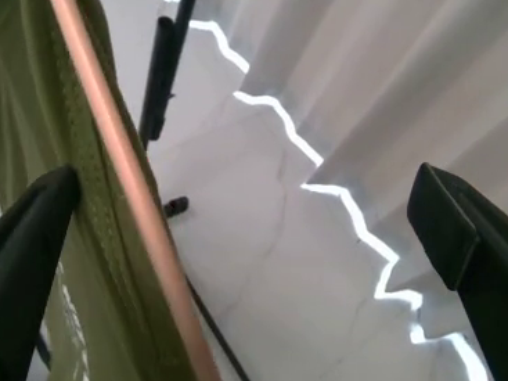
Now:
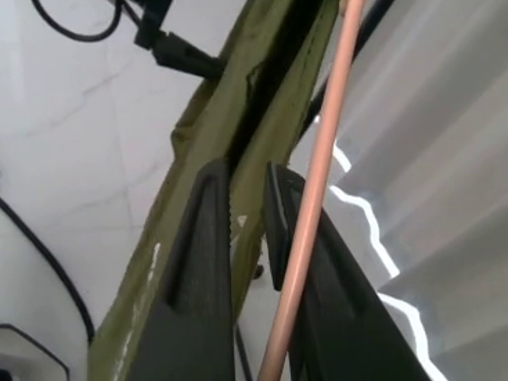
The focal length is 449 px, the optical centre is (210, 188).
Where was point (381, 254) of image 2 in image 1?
[301, 146]
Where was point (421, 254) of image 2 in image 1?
[338, 137]
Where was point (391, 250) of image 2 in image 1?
[309, 139]
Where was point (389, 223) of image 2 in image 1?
[301, 114]
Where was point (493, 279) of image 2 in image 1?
[407, 143]
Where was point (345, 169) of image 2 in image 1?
[244, 71]
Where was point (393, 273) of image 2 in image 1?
[318, 162]
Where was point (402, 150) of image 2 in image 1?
[294, 36]
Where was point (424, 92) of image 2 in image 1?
out of view
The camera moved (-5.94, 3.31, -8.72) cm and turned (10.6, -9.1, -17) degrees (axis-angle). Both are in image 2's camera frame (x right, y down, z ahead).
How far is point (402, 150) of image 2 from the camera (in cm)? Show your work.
In image 1: (294, 36)
Lens distortion: small
Corrected for the turn = (294, 36) rotated by (-10.6, 9.1, 17) degrees = (395, 159)
Shift in y = 159 − 150 = 9 px, too small to triangulate
Estimated depth ≈ 141.2 cm
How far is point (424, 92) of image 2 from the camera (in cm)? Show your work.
In image 1: out of view, so can't triangulate
Estimated depth ≈ 128.5 cm
